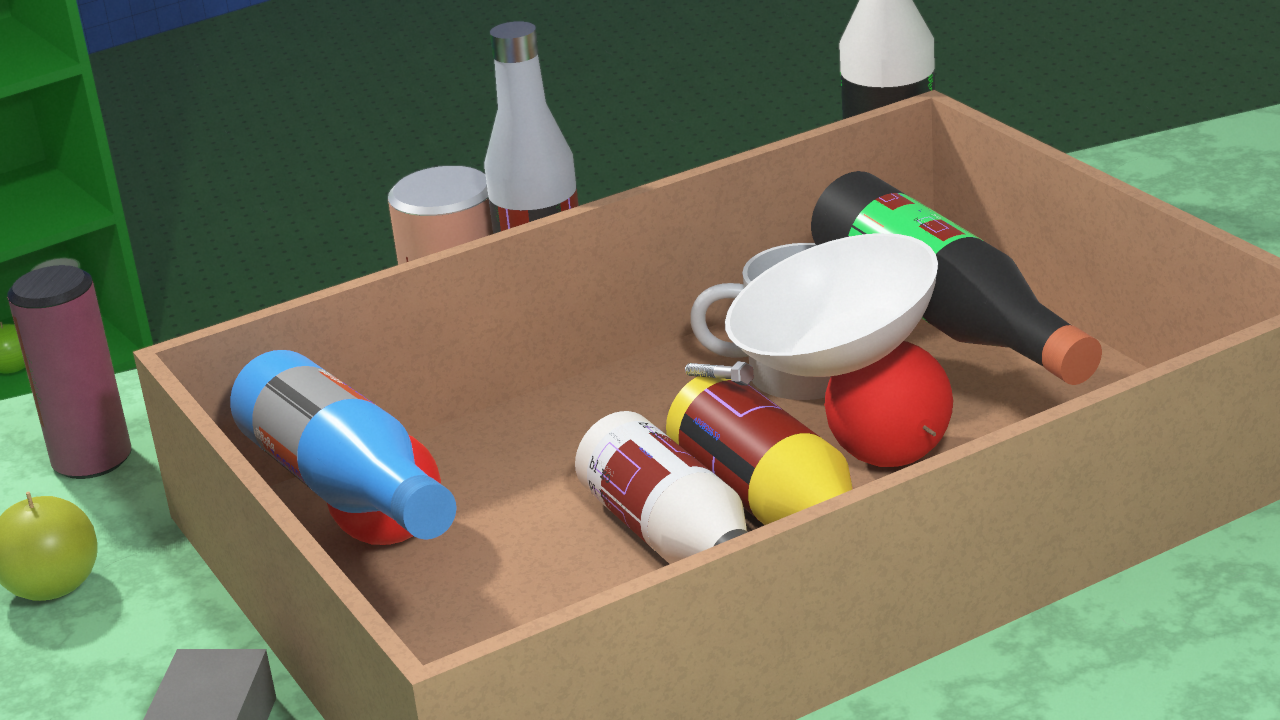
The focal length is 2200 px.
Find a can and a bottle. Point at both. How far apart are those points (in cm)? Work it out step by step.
Can: pixel (70, 371), depth ~ 139.4 cm
Bottle: pixel (756, 448), depth ~ 128.1 cm
Difference across the image ~ 43.1 cm
Depth difference = 139.4 - 128.1 = 11.3 cm
Distance = sqrt(difference across the image**2 + depth difference**2) = sqrt(43.1**2 + 11.3**2) = 44.6 cm
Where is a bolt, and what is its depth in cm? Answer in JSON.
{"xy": [732, 373], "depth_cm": 131.5}
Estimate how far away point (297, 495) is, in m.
1.391
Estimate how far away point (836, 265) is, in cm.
136.2
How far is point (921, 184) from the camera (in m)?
1.585
